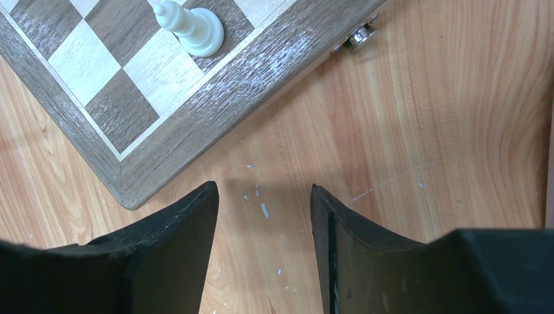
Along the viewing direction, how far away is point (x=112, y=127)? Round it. Point (x=112, y=127) lies at roughly 14cm from the camera.
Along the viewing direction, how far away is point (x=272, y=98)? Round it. Point (x=272, y=98) lies at roughly 13cm from the camera.
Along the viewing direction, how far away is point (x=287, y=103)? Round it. Point (x=287, y=103) lies at roughly 15cm from the camera.
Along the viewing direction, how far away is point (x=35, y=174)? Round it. Point (x=35, y=174) lies at roughly 19cm from the camera.
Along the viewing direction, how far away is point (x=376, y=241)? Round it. Point (x=376, y=241) lies at roughly 7cm from the camera.
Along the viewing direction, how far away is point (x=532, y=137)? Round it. Point (x=532, y=137) lies at roughly 13cm from the camera.
